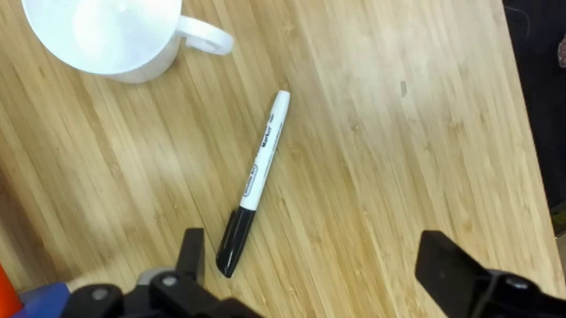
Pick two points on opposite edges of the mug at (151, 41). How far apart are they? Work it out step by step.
Real size ≈ 9.2 cm
Edges: (41, 41), (233, 41)
Size in the image = 233 - 41 = 192 px
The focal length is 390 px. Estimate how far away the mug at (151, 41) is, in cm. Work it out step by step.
Distance from the camera = focal length × real size / size in the image = 390 × 9.2 / 192 = 18.7 cm
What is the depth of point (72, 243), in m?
0.280
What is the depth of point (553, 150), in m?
1.265
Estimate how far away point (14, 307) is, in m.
0.219
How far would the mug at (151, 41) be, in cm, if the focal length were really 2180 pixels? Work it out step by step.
Distance from the camera = focal length × real size / size in the image = 2180 × 9.2 / 192 = 104.5 cm
